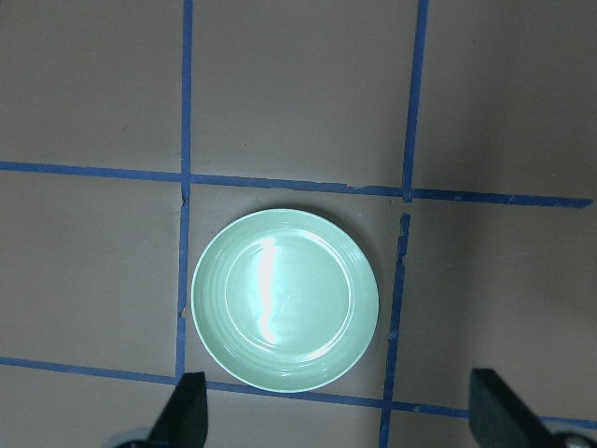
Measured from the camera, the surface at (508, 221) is 458 millimeters away.
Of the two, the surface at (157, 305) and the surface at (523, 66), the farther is the surface at (157, 305).
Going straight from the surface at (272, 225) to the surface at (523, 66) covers 305 millimeters.
